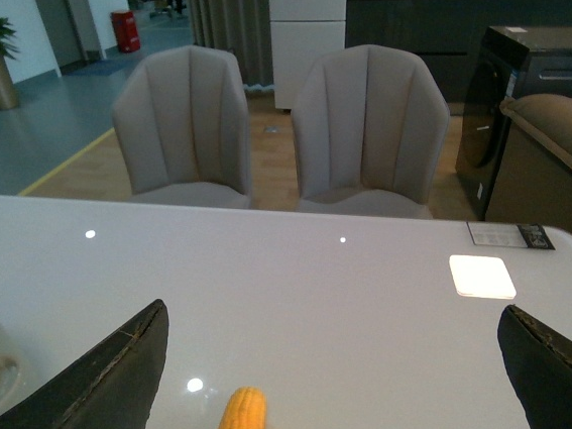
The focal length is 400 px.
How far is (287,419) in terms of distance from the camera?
0.432 meters

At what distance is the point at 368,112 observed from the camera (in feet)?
3.988

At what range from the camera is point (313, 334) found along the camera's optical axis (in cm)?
55.0

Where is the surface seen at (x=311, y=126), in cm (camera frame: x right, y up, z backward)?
(7.6, 26.1, -120.4)

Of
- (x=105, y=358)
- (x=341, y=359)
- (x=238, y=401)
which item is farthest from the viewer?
(x=341, y=359)

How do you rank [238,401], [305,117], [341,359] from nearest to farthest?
[238,401] < [341,359] < [305,117]

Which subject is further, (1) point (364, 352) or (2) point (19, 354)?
(1) point (364, 352)

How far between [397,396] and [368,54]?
0.983 m

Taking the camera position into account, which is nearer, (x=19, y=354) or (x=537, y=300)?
(x=19, y=354)

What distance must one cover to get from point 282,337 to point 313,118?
2.622 ft

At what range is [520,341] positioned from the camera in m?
0.089

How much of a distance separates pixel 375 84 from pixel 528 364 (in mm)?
1185

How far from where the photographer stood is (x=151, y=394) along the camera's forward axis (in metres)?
0.091

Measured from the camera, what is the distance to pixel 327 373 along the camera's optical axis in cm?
49.0

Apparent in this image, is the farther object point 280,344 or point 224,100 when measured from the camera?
point 224,100

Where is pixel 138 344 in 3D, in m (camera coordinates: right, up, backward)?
(-0.030, -0.027, -0.083)

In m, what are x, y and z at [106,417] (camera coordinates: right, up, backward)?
(-0.033, -0.037, -0.074)

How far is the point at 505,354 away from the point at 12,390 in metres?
0.421

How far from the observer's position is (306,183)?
1312mm

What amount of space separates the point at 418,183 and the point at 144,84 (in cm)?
88.4

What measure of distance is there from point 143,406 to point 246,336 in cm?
48.1

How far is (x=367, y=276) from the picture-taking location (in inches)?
25.70

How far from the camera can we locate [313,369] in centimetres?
49.5
